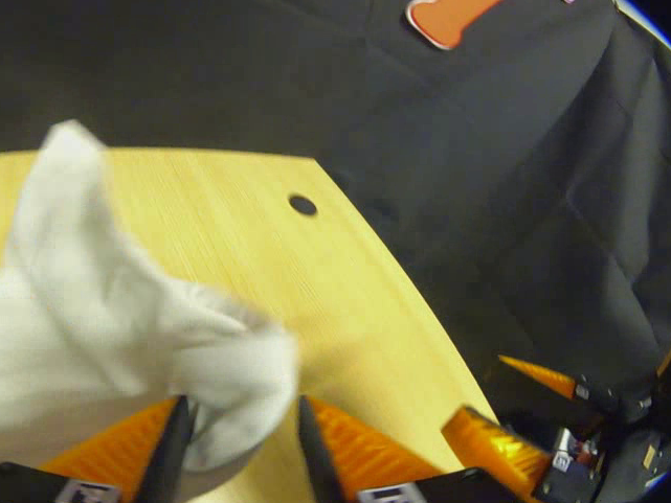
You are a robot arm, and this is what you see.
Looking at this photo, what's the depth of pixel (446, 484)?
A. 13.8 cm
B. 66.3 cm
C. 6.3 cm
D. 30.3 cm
C

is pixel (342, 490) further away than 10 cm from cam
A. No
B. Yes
A

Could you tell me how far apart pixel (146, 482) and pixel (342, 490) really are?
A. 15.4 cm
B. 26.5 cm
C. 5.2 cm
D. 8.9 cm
C

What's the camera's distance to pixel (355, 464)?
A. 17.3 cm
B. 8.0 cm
B

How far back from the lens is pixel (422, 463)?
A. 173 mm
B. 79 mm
B

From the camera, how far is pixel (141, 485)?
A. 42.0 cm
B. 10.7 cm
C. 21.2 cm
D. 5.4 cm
D

